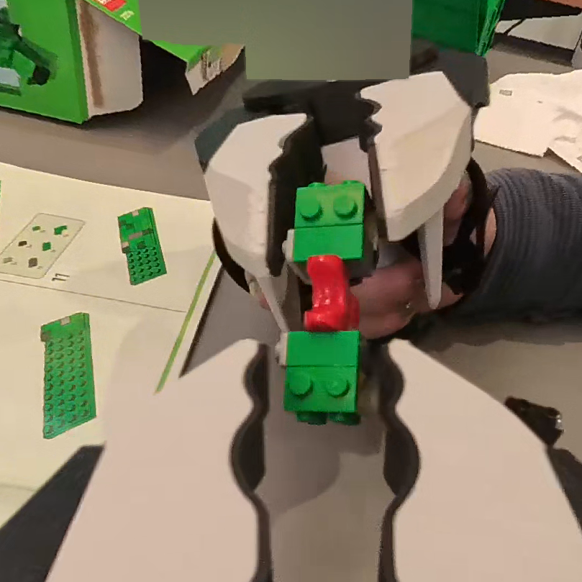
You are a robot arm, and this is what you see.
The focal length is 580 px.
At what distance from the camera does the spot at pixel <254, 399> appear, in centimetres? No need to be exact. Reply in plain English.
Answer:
Around 10 centimeters.
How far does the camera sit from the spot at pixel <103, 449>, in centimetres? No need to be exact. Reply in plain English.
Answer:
Approximately 9 centimeters.
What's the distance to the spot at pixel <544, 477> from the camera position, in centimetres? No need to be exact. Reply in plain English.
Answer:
Around 8 centimeters.
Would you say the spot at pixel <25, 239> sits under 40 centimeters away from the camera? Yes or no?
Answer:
Yes
